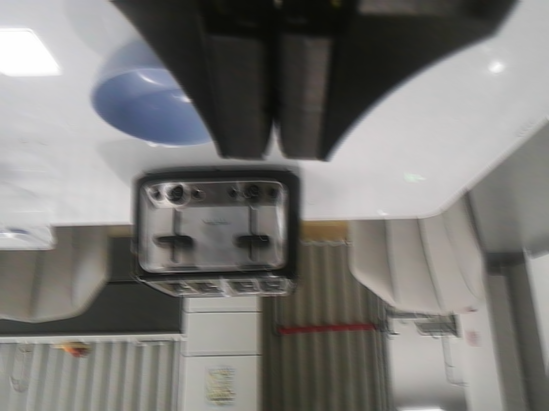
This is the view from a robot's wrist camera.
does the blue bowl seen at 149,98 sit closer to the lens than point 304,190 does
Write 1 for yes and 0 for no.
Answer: 1
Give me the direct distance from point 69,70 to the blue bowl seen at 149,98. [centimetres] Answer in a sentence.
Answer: The distance is about 8.1 centimetres.
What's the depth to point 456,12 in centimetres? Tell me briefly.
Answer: Close to 5.7 centimetres.
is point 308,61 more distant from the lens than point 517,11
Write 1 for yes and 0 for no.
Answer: 0
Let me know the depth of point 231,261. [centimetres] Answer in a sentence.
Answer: The depth is 61.9 centimetres.
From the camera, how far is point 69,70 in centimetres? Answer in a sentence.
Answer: Its depth is about 42.9 centimetres.
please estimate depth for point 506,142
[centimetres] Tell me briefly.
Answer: Approximately 60.1 centimetres.
